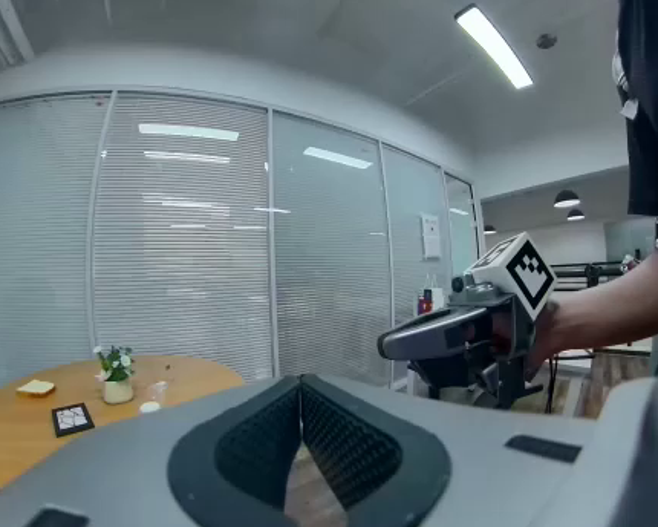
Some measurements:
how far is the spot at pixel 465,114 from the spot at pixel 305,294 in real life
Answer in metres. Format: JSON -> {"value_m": 3.44}
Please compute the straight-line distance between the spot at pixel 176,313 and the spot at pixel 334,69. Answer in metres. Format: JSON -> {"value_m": 2.51}
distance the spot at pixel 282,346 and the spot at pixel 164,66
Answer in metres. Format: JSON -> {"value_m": 2.19}
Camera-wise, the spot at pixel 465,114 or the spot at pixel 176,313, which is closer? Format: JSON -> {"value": "spot at pixel 176,313"}
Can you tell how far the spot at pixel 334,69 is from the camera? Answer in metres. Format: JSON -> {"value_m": 1.86}
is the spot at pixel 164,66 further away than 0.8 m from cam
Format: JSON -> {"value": true}
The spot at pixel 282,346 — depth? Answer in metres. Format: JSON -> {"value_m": 1.46}
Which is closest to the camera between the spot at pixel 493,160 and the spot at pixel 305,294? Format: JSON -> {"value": "spot at pixel 305,294"}
